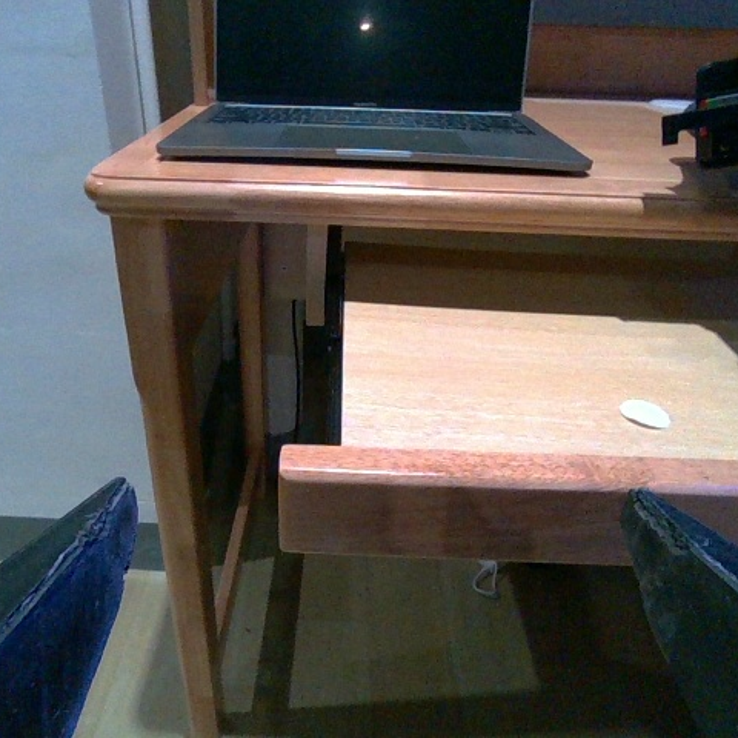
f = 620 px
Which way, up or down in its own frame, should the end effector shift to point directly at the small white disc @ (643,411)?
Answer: Down.
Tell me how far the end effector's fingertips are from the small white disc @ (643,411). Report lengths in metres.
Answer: 0.266 m.
